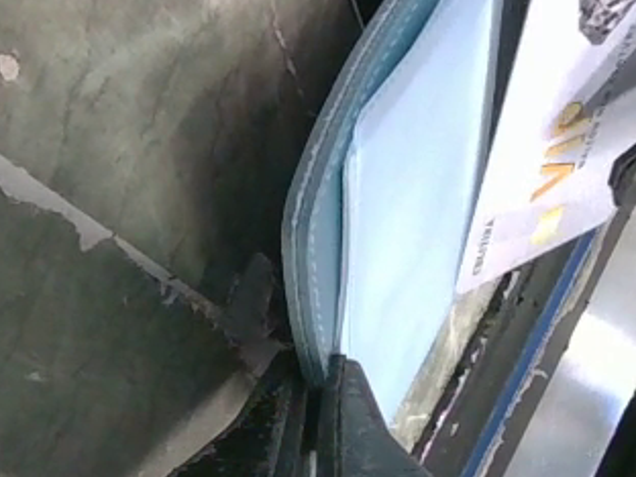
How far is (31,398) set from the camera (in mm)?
110

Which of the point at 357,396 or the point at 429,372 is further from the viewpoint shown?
the point at 429,372

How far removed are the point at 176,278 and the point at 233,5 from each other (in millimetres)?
39

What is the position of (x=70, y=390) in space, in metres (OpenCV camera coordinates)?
(-0.032, 0.020, 0.116)

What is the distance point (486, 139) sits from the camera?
175 millimetres

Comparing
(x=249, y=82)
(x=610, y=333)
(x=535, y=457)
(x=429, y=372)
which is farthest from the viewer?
(x=610, y=333)

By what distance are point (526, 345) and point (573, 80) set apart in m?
0.163

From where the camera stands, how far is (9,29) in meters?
0.088

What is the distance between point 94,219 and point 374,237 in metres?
0.053

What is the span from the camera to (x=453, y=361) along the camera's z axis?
0.847 feet

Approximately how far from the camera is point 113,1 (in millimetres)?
98

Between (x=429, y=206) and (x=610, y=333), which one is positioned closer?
(x=429, y=206)

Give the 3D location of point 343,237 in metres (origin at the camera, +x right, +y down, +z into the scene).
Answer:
(0.004, 0.000, 0.135)

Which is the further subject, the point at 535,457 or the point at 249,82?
the point at 535,457

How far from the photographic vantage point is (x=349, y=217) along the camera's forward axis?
0.437 ft

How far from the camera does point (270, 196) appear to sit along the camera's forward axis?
140 mm

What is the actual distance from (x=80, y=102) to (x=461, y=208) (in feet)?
0.323

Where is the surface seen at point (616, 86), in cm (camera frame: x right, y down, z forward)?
(6.5, -3.3, 18.9)

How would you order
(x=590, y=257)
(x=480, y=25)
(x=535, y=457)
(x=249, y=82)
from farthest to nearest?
1. (x=535, y=457)
2. (x=590, y=257)
3. (x=480, y=25)
4. (x=249, y=82)

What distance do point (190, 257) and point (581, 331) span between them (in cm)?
30.6

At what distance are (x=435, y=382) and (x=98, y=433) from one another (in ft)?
0.462

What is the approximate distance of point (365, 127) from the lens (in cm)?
13.0

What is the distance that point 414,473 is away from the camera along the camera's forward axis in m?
0.092
